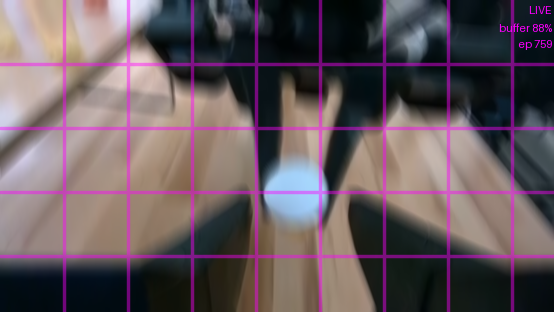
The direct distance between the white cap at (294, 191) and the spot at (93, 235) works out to twenty-five centimetres.
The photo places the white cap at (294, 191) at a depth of ten centimetres.
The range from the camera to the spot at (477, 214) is thirty-six centimetres.
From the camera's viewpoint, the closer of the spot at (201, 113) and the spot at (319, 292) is the spot at (319, 292).
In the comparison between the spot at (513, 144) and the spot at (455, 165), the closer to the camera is the spot at (455, 165).
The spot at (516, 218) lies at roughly thirty-six centimetres from the camera.
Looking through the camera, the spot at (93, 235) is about twenty-six centimetres away.
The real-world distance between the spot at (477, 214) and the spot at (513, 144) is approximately two hundred thirty-eight centimetres.
